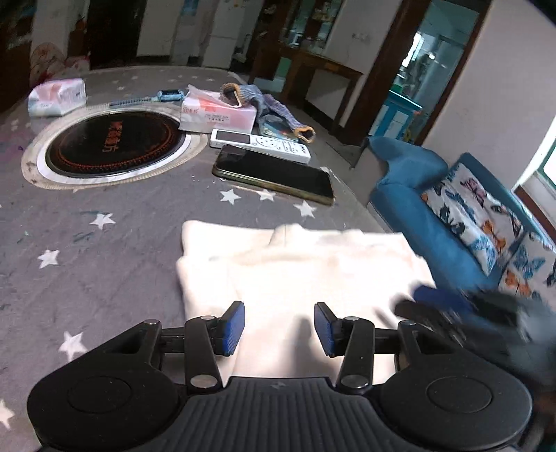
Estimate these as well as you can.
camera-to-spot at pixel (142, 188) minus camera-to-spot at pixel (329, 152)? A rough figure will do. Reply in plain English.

Close to -1.94 metres.

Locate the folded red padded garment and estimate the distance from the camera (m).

I can't tell, because I don't see any folded red padded garment.

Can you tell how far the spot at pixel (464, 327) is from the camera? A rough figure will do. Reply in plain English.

Somewhere near 0.13 metres.

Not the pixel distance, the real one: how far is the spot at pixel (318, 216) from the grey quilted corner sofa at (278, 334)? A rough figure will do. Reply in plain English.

I'd need a view that shows the grey quilted corner sofa, and this one doesn't.

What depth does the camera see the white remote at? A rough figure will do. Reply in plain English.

About 0.37 metres from the camera.

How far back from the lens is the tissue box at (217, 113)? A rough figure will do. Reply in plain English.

0.35 metres.

